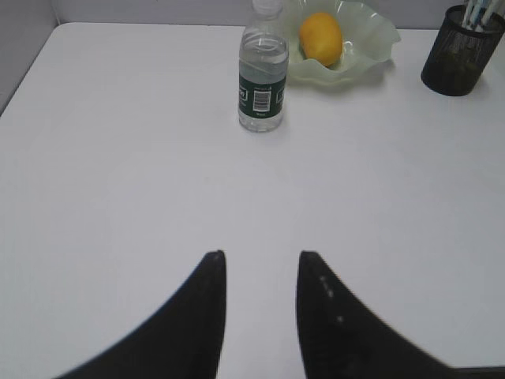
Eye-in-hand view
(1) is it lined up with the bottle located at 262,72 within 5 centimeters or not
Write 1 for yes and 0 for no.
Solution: 1
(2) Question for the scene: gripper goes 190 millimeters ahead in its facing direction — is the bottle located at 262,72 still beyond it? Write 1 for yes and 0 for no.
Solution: 1
